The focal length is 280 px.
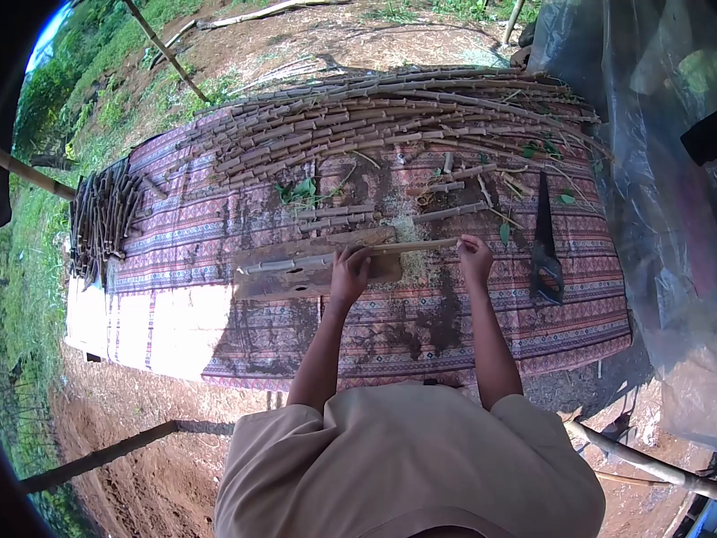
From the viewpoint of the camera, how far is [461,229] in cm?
63.2

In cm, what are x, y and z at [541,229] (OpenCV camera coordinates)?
(46.9, -10.5, 59.6)

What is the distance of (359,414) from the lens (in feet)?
1.084

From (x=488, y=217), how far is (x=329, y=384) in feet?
1.736

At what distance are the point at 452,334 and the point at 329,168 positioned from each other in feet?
1.697

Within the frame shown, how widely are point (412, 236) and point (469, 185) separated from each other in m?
0.203

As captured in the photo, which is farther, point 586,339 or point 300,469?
point 586,339

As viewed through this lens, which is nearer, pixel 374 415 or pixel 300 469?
pixel 300 469

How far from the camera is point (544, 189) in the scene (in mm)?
619

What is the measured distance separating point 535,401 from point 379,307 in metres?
1.202

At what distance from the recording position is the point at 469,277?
0.509 metres

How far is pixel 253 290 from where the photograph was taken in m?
0.640

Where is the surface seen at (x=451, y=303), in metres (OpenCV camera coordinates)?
(0.214, 0.081, 0.609)

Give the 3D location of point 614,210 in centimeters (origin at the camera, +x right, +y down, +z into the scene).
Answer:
(100.9, -24.8, 72.4)

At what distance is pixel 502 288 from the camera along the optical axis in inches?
23.71

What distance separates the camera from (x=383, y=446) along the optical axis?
25.4 cm

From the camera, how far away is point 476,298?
0.484 meters

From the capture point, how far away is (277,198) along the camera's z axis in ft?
2.276

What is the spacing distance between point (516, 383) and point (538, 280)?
0.333 metres

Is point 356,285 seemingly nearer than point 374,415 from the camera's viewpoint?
No

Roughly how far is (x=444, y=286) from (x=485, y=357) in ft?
0.759

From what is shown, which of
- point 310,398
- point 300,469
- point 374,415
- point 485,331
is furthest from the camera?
point 485,331

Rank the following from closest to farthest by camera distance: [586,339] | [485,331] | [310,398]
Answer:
[310,398]
[485,331]
[586,339]
